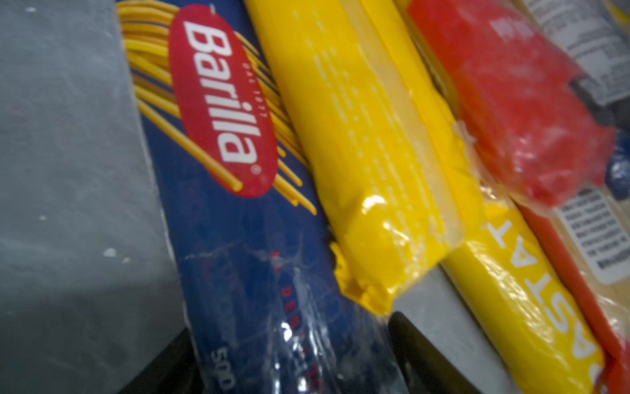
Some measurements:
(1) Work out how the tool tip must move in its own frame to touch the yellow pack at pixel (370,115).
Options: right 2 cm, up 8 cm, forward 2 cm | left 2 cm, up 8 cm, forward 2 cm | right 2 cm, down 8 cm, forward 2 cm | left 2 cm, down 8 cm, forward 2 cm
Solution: right 2 cm, up 8 cm, forward 2 cm
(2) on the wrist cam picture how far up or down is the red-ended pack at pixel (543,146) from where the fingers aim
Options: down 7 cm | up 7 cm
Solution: up 7 cm
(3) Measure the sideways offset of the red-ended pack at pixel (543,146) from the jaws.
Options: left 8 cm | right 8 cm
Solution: right 8 cm
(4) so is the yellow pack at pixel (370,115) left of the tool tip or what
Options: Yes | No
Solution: No
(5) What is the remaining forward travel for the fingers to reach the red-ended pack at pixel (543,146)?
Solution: 1 cm.
